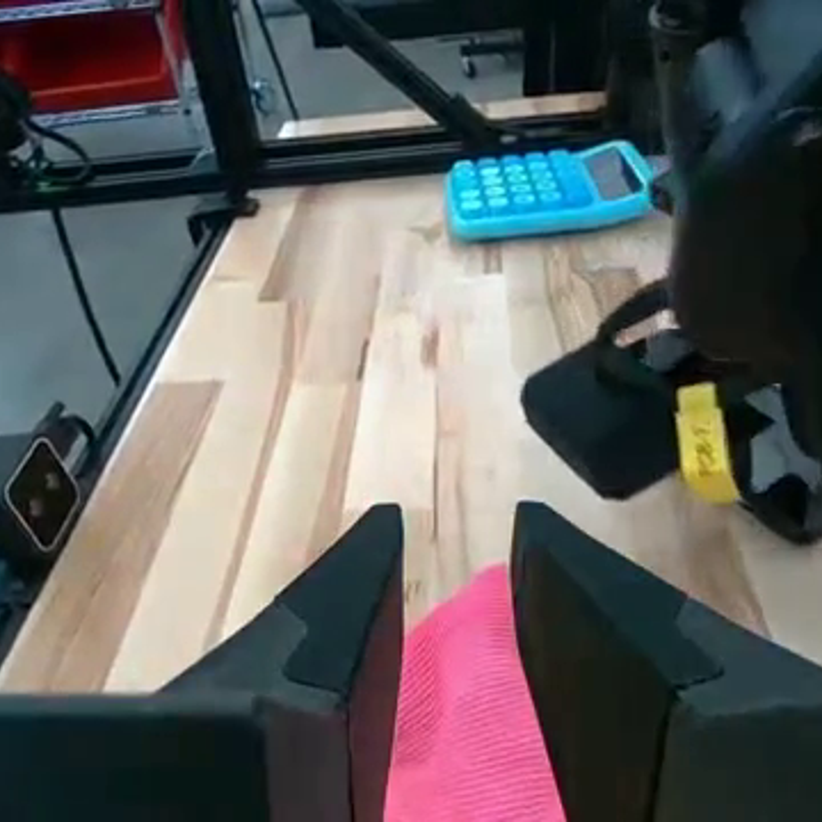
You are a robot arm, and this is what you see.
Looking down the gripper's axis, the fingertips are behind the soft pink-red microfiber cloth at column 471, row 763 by 3 in.
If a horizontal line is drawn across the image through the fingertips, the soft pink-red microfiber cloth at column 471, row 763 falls below it.
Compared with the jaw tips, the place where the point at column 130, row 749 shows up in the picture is lower.
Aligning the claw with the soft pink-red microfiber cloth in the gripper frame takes 0 in to the right and 4 in down.
